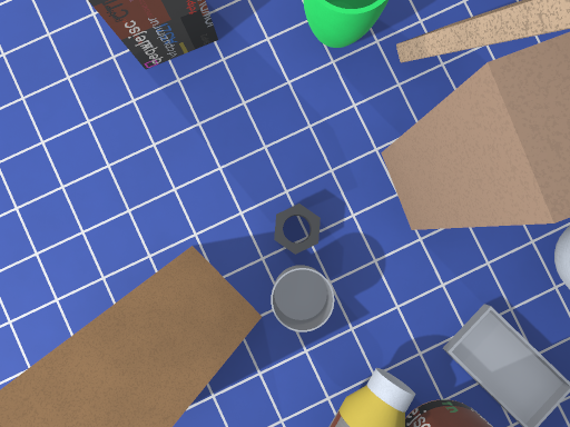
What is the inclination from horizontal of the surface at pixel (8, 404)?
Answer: Approximately 49 deg
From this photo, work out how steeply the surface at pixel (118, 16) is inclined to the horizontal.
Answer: Approximately 90 deg
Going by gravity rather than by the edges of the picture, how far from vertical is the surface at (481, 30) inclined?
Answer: Approximately 0 deg
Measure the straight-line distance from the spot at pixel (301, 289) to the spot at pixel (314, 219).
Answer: Approximately 5.5 cm
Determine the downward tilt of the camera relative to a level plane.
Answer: Approximately 87 deg
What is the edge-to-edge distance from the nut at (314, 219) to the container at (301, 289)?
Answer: Approximately 0.9 cm
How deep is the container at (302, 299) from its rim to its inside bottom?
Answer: Approximately 3.1 cm
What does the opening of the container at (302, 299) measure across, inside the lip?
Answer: Approximately 4.0 cm
